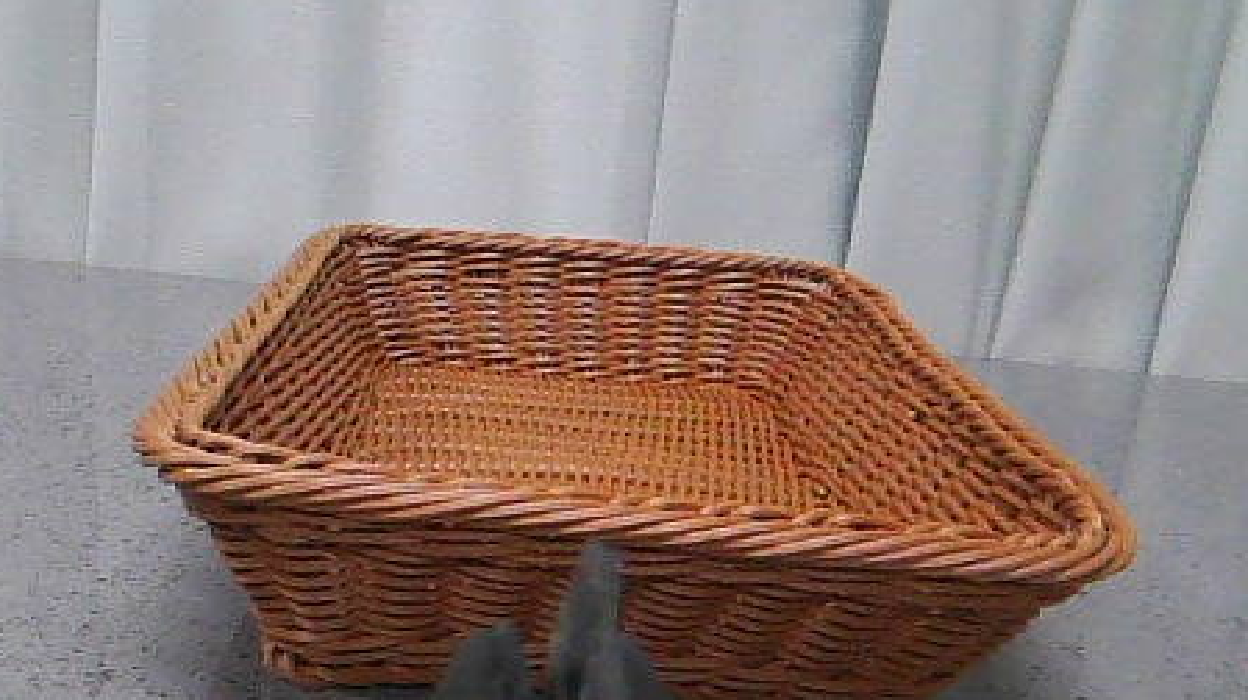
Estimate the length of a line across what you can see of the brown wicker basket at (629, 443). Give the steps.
Physical span: about 24.2 cm
Edges: (134, 441), (1118, 503)
Span in pixels = sqrt((1118 - 134)^2 + (503 - 441)^2) = 986 px
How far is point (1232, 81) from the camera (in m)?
0.764
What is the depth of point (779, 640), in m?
0.330
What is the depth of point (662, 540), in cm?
30.2
